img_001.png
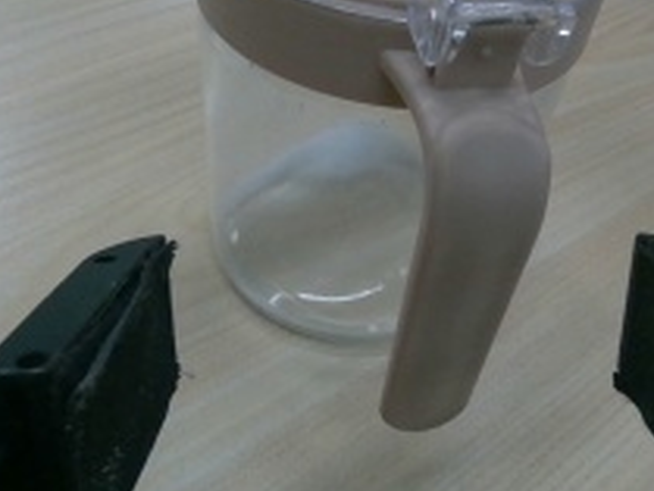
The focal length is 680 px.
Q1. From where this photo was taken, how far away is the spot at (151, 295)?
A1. 0.09 m

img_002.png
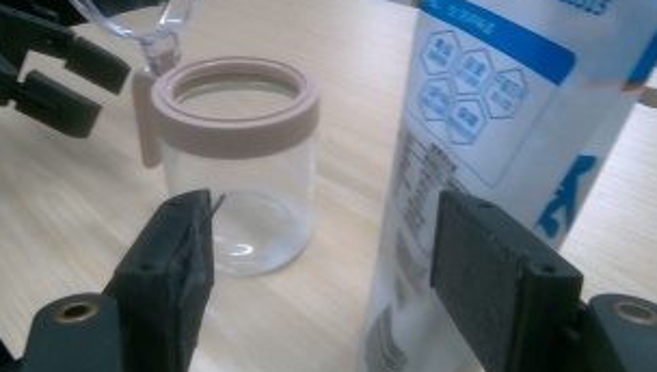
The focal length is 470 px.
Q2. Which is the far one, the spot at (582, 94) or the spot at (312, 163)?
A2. The spot at (312, 163)

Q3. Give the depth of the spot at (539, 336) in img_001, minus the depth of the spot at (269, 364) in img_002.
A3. -0.03 m

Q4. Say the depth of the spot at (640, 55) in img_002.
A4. 0.09 m

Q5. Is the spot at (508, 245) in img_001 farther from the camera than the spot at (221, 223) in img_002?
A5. No

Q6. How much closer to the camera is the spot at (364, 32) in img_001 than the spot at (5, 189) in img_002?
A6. 0.18 m

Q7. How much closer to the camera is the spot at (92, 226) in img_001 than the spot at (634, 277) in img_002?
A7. 0.08 m

